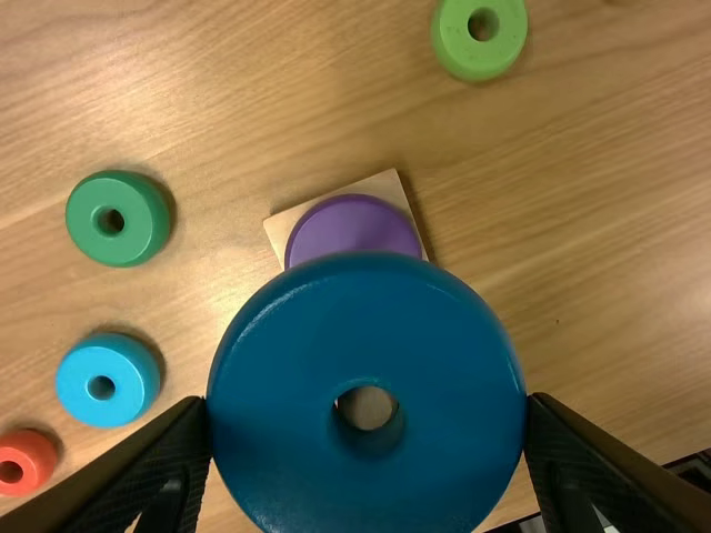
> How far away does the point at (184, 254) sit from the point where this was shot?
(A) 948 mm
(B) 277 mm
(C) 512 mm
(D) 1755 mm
B
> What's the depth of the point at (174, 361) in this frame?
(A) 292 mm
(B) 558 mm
A
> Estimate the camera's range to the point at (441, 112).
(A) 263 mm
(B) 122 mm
A
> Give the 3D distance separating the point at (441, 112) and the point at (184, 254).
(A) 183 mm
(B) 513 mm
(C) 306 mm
A
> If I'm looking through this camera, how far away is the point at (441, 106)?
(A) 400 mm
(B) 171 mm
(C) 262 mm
C
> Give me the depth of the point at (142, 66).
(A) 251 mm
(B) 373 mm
A
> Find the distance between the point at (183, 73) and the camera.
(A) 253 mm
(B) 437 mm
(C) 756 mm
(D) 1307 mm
A
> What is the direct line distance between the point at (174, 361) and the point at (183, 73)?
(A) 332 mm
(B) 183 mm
B
